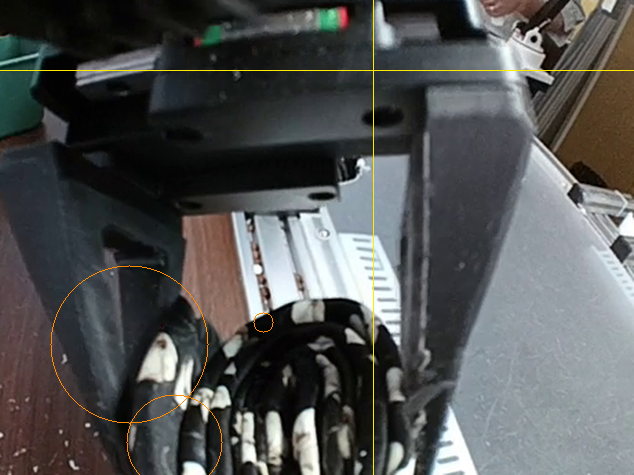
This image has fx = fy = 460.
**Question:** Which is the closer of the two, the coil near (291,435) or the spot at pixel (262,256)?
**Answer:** coil near (291,435)

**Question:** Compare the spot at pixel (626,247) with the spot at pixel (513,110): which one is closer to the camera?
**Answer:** spot at pixel (513,110)

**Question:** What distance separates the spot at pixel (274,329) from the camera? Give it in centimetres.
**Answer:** 10.2

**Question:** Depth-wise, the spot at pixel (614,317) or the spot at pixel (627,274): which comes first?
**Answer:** spot at pixel (614,317)

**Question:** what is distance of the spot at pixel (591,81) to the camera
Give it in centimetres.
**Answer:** 247.4

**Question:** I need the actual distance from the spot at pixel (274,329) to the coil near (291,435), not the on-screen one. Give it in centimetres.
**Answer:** 2.6

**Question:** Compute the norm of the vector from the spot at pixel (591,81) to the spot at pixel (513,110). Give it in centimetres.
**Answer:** 310.4

